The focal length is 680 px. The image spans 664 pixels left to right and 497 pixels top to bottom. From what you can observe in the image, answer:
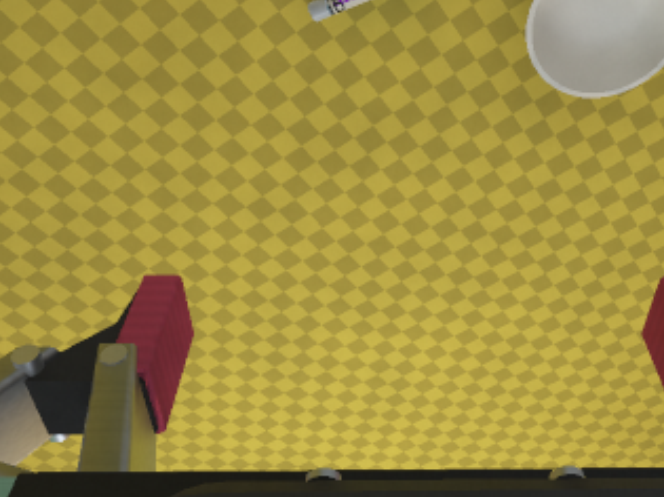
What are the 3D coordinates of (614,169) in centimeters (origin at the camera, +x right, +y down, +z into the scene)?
(18.0, -5.0, 41.5)

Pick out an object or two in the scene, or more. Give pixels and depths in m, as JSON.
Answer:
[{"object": "bowl", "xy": [610, 17], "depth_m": 0.348}]

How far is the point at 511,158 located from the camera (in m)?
0.41

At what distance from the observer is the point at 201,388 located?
553 mm

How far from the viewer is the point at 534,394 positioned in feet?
1.83

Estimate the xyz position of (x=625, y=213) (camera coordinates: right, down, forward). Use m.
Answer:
(0.196, -0.023, 0.438)

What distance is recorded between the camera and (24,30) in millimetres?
367

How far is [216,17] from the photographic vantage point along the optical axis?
0.36 meters

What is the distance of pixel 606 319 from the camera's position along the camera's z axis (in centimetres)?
50.2

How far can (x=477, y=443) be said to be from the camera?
60.2cm

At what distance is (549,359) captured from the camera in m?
0.53

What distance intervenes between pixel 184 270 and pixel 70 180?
3.66 inches
